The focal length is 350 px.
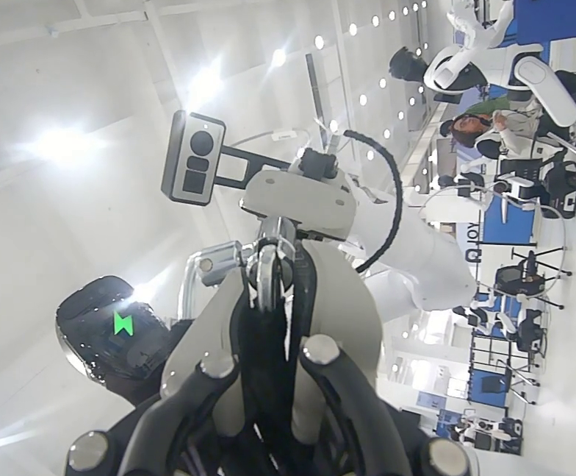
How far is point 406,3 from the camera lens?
25.174ft

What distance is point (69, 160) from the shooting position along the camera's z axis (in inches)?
124.00

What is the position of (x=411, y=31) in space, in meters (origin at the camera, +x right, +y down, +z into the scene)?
(2.653, -4.379, 7.800)

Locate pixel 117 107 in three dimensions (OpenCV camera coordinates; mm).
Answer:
(-1728, -1358, 3501)

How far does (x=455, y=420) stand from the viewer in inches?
190.37

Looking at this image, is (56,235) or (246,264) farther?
(56,235)

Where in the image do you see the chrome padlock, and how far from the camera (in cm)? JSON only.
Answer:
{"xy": [267, 268], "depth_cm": 11.3}

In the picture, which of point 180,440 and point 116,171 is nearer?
point 180,440

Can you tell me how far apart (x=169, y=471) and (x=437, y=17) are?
362.96 inches

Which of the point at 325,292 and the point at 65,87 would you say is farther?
the point at 65,87

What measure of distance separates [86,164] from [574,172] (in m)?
4.413

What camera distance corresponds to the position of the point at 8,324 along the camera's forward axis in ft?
9.054

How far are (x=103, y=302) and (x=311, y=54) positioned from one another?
6.272m

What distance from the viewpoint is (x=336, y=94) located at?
6555mm

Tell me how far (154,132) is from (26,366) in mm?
2744

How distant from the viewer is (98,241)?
3.405m

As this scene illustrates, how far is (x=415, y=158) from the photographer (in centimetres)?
724.2

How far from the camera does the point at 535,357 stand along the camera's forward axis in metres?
3.923
